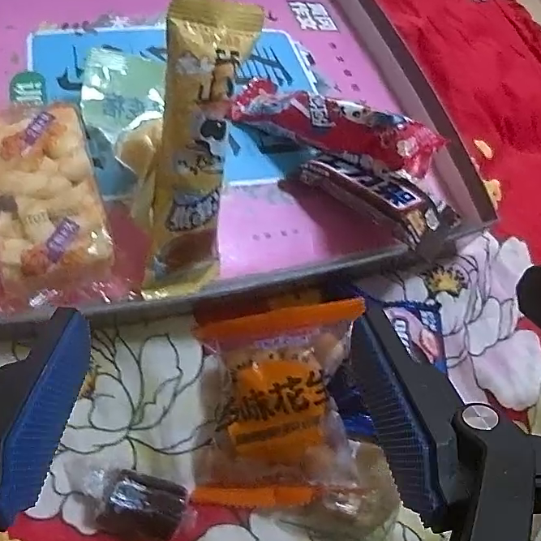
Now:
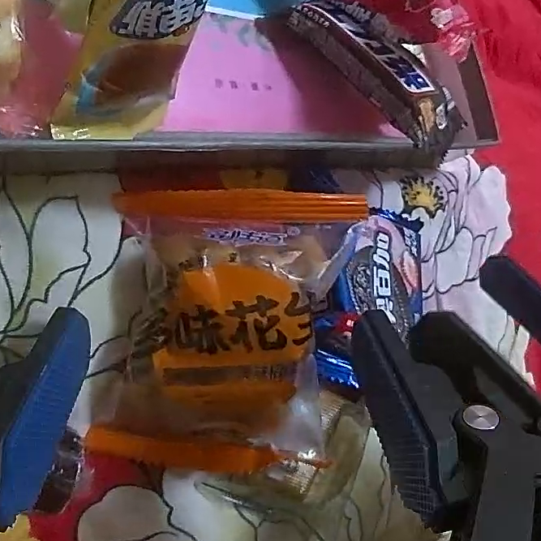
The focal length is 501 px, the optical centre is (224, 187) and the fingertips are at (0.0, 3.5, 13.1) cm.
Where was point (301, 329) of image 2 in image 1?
[318, 394]
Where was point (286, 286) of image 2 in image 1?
[306, 368]
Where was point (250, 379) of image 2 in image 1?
[291, 433]
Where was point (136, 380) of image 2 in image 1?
[220, 448]
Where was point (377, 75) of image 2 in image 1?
[371, 202]
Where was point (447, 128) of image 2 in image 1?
[439, 227]
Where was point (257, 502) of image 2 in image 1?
[323, 530]
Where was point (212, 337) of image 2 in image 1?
[263, 409]
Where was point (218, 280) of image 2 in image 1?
[262, 372]
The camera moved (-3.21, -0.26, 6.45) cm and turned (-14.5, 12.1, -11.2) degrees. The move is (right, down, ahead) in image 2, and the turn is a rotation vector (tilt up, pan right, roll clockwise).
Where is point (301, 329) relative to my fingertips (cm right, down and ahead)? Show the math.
In image 1: (318, 394)
Lens distortion: significant, but it mostly cancels in the depth
With the camera's turn undone = (318, 394) rotated by (14.5, -12.1, 11.2) degrees = (182, 259)
Shift in x = 182 - 301 = -119 px
Pixels from centre = 182 - 224 = -42 px
Depth = (focal length × move right - pixels from centre × move ahead) / shift = (501 × (-3.21) - (-42) × 6.45) / (-119) = (-1608.21 - (-270.9)) / (-119) = -1337.31 / (-119) = 11.2 cm
Right of the camera = (x - centre x) × depth / focal length = (301 - 224) × 11.2 / 501 = 1.7 cm
Down from the camera = (y - centre y) × depth / focal length = (329 - 187) × 11.2 / 501 = 3.2 cm
Offset = (right, down, depth) - fingertips = (1.7, 3.2, 11.2) - (0.0, 3.5, 13.1) = (1.7, -0.3, -1.9) cm
If I closed now, would that point be between the fingertips? yes
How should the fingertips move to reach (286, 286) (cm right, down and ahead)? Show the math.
In image 1: (306, 368)
Lens distortion: significant, but it mostly cancels in the depth
With the camera's turn undone = (306, 368) rotated by (14.5, -12.1, 11.2) degrees = (176, 235)
Shift in x = 176 - 286 = -110 px
Pixels from centre = 176 - 224 = -48 px
Depth = (focal length × move right - pixels from centre × move ahead) / shift = (501 × (-3.21) - (-48) × 6.45) / (-110) = (-1608.21 - (-309.6)) / (-110) = -1298.61 / (-110) = 11.8 cm
Right of the camera = (x - centre x) × depth / focal length = (286 - 224) × 11.8 / 501 = 1.5 cm
Down from the camera = (y - centre y) × depth / focal length = (286 - 187) × 11.8 / 501 = 2.3 cm
Offset = (right, down, depth) - fingertips = (1.5, 2.3, 11.8) - (0.0, 3.5, 13.1) = (1.5, -1.2, -1.3) cm
If I closed now, would that point be between the fingertips? maybe
